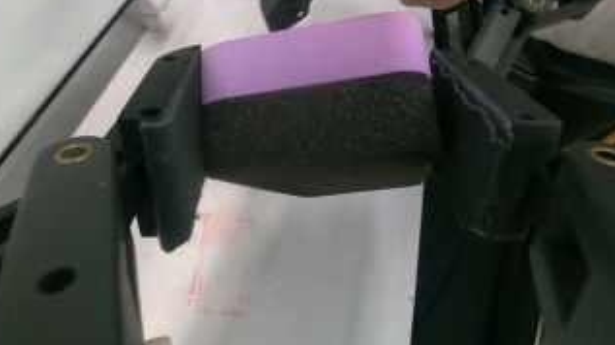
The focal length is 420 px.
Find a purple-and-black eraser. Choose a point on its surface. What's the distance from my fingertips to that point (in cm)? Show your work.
Where the fingertips would meet: at (307, 102), depth ≈ 10.8 cm
Purple-and-black eraser: at (348, 148), depth ≈ 9.1 cm
Forward = object depth − fingertip depth = 9.1 − 10.8 = -1.7 cm
Right of the fingertips ≈ 0.8 cm
Down from the fingertips ≈ 1.1 cm
Distance = √(forward² + right² + down²) = √((-1.7)² + 0.8² + 1.1²) = 2.2 cm
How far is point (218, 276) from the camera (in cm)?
19.3
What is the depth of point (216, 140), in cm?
9.8
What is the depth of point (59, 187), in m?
0.066
